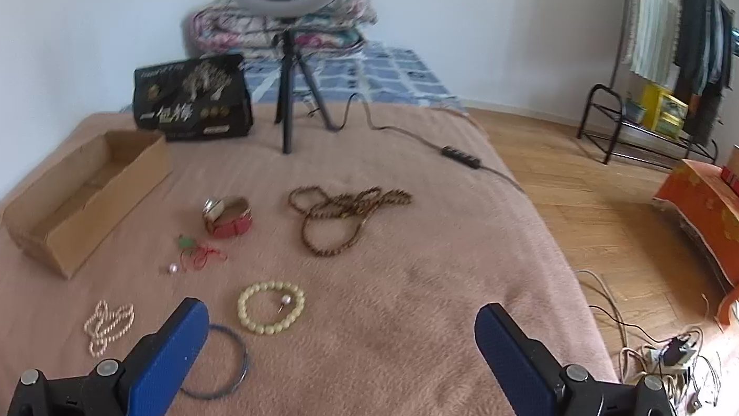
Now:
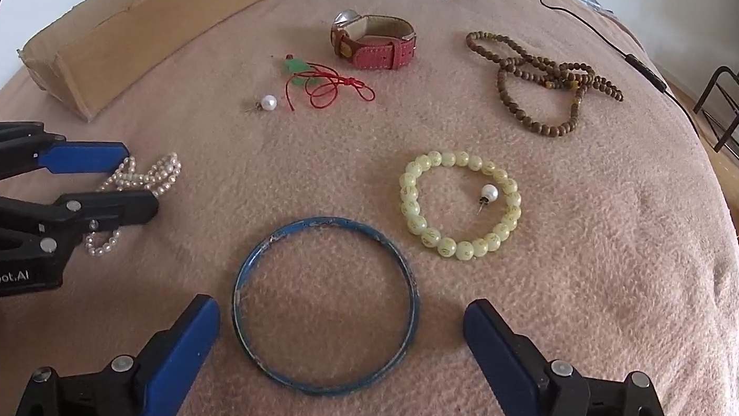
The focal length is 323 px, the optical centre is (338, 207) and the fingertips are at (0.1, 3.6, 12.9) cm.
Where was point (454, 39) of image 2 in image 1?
[281, 200]
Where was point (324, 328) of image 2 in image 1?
[209, 371]
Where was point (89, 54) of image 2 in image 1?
[63, 238]
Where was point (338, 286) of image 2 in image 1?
[213, 353]
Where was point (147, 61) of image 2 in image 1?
[97, 238]
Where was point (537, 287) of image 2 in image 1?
[313, 341]
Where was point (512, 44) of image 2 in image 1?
[320, 191]
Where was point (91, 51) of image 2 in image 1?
[64, 236]
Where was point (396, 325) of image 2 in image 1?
[239, 366]
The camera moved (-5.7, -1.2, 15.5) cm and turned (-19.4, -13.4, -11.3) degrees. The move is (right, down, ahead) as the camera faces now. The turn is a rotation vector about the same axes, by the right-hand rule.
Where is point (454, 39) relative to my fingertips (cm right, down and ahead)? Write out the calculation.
In image 1: (281, 200)
Lens distortion: too large to triangulate
Depth: about 22.4 cm
Right of the camera: about 9.4 cm
Down from the camera: about -13.6 cm
From the fingertips = (right, down, depth) - fingertips = (9.4, -13.6, 22.4) - (0.1, 3.6, 12.9) = (9.3, -17.2, 9.5) cm
Between the fingers? no
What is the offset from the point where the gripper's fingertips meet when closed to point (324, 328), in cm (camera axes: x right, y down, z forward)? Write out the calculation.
In image 1: (209, 371)
Lens distortion: too large to triangulate
Depth: about 10.9 cm
Right of the camera: about -0.5 cm
Down from the camera: about 4.3 cm
From the fingertips = (right, down, depth) - fingertips = (-0.5, 4.3, 10.9) - (0.1, 3.6, 12.9) = (-0.6, 0.7, -2.0) cm
Between the fingers? yes
